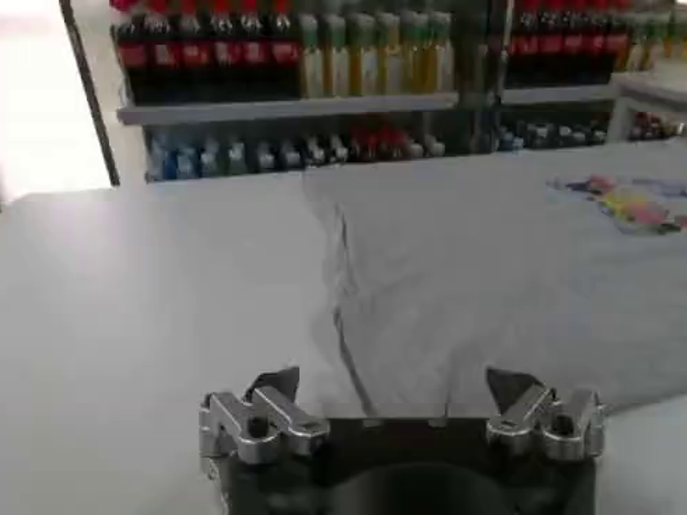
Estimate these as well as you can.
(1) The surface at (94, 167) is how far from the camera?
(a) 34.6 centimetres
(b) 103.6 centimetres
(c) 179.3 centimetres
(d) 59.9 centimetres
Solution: c
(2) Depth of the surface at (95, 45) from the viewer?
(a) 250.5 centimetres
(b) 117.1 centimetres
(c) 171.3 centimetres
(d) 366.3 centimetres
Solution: b
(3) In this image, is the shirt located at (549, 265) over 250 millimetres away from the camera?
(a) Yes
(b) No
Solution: a
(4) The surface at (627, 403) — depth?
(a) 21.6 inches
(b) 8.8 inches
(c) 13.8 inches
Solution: b
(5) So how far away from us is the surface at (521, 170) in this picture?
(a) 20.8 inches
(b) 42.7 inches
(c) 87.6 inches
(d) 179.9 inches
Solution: a
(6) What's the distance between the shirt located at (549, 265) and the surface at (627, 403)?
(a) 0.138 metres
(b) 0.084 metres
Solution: a
